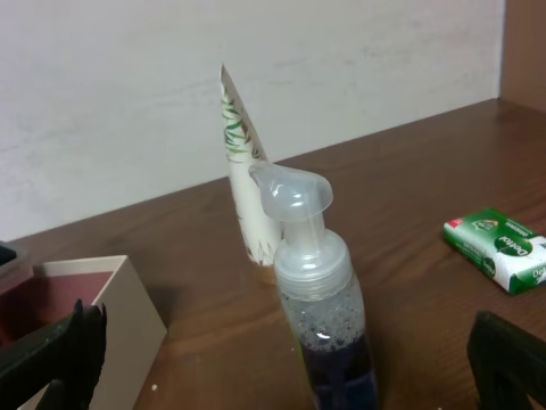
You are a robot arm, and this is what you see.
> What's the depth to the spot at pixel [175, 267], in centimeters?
43.7 centimeters.
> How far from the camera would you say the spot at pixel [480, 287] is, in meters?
0.306 meters.
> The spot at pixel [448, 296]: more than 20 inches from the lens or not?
No.
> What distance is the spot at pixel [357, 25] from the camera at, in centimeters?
56.9 centimeters.
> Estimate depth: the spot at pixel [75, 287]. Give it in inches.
12.7 inches.
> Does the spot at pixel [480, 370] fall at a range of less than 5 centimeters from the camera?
No.
